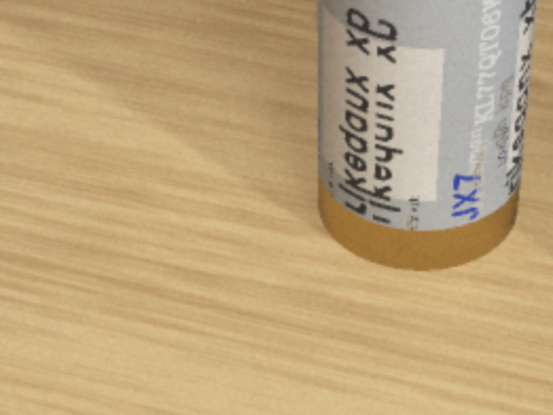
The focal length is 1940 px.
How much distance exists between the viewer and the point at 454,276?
1.751ft

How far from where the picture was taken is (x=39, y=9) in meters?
0.63

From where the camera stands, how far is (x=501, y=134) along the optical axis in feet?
1.69

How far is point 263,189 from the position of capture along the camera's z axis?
56.3 centimetres

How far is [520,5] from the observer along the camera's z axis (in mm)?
490
